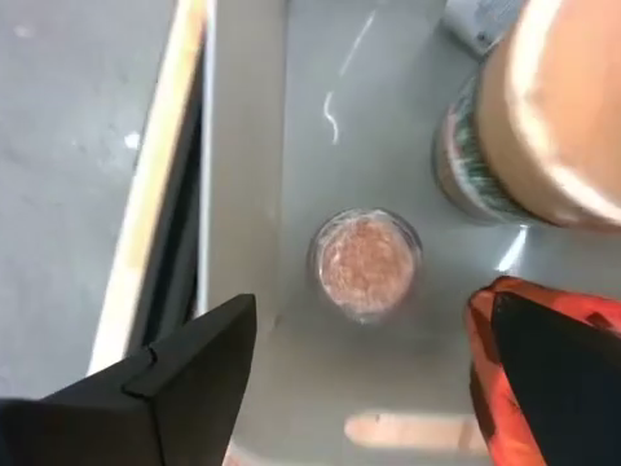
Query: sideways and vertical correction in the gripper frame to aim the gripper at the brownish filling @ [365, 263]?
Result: It's 0.2 cm to the right and 2.0 cm down.
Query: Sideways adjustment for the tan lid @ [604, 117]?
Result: 3.7 cm to the right, more or less.
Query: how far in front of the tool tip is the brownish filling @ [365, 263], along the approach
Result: 7.7 cm forward.
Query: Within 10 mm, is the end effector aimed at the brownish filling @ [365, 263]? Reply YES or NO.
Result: NO
